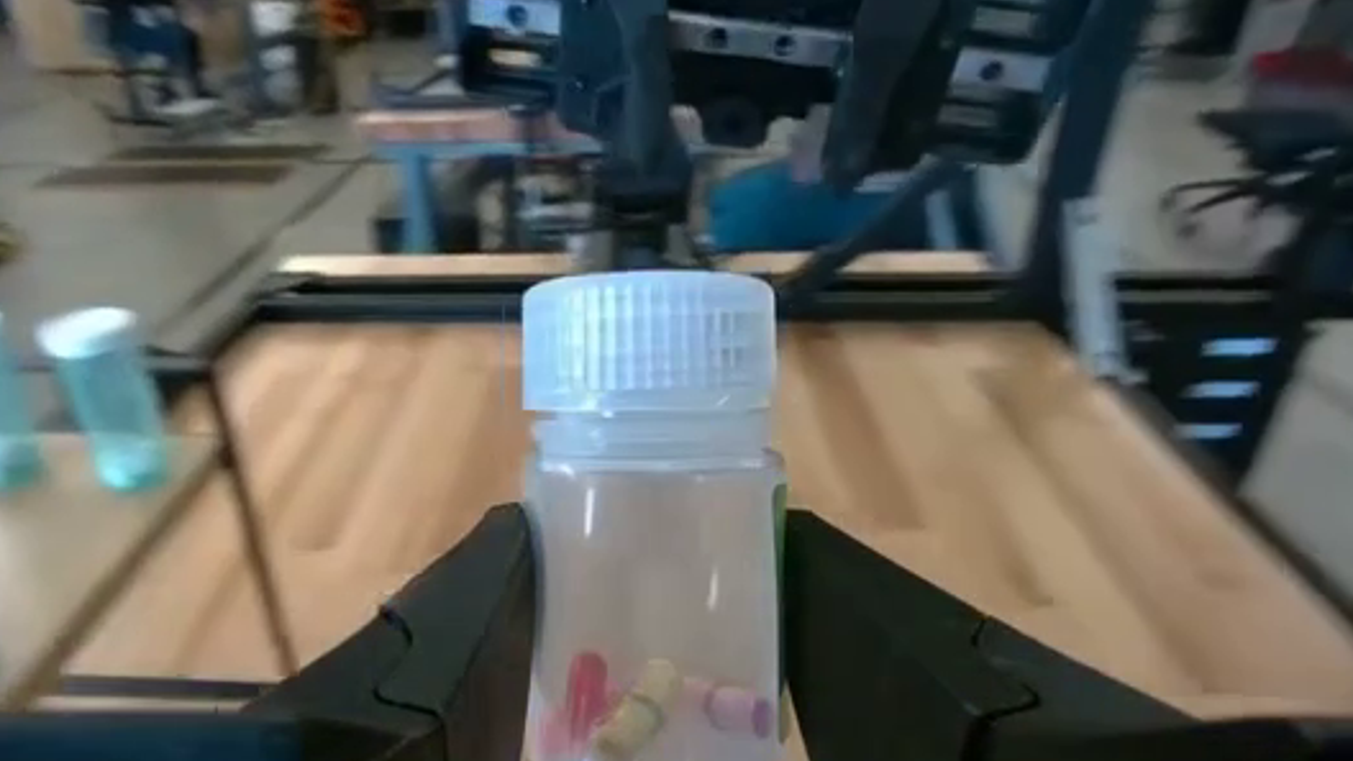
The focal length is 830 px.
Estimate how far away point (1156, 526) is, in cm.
49.0
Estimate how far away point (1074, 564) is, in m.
0.463
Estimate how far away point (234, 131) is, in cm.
524.2
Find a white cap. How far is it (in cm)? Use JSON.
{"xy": [647, 339], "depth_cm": 9.7}
